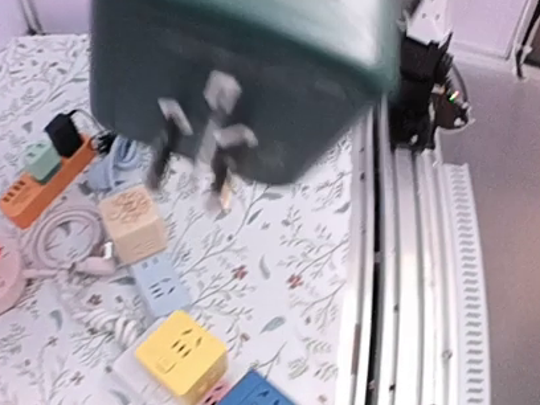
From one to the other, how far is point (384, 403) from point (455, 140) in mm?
407

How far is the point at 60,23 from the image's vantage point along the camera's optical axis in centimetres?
87.6

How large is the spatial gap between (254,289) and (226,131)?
418mm

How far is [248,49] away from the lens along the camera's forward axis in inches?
2.82

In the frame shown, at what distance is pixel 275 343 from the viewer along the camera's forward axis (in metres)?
0.46

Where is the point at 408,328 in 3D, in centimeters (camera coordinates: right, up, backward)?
(15.4, -13.7, -47.0)

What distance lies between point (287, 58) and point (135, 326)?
0.44m

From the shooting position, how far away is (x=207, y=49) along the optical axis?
0.07 metres

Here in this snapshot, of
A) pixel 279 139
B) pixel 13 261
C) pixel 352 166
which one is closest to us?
pixel 279 139

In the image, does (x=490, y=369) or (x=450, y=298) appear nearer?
(x=490, y=369)

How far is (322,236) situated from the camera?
1.772ft

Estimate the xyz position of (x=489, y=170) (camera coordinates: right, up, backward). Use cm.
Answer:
(32.5, 4.8, -61.7)

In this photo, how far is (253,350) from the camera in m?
0.45

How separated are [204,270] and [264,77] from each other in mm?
448

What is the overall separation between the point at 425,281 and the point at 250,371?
0.835 ft

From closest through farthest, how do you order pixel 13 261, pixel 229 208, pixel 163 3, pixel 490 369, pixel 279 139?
pixel 163 3
pixel 279 139
pixel 490 369
pixel 13 261
pixel 229 208

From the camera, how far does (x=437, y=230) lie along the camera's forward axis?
1.797 feet

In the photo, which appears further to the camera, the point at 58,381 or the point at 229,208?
the point at 229,208

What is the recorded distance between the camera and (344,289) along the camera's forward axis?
1.638 ft

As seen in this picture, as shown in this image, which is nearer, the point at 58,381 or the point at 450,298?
the point at 58,381

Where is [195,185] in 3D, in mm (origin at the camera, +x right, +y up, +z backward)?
(-97, 22, -582)

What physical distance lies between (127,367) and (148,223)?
14.7cm

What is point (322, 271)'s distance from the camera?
0.51 metres
